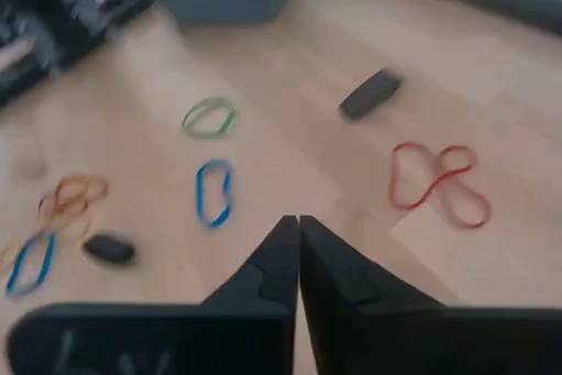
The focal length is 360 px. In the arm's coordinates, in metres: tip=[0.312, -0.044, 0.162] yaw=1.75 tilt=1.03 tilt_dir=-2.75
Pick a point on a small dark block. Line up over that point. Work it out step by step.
Small dark block: pixel (108, 247)
Spot straight below the gripper: (361, 349)
Offset right in the picture ~ -0.209 m
Offset up in the picture ~ 0.093 m
Picture right, in the arm's axes = (cos(yaw), sin(yaw)) = (cos(1.75), sin(1.75)) = (-0.178, 0.984)
Picture up, in the arm's axes = (-sin(yaw), cos(yaw)) = (-0.984, -0.178)
Move = offset right * picture right + offset up * picture up = -0.209 * (-0.178, 0.984) + 0.093 * (-0.984, -0.178) = (-0.054, -0.222) m
Target = tip + move = (0.312, -0.044) + (-0.054, -0.222) = (0.258, -0.266) m
Length of the move = sqrt((-0.054)**2 + (-0.222)**2) = 0.228 m
Lined up before moving (within 0.02 m)? 0.228 >= 0.02, so no
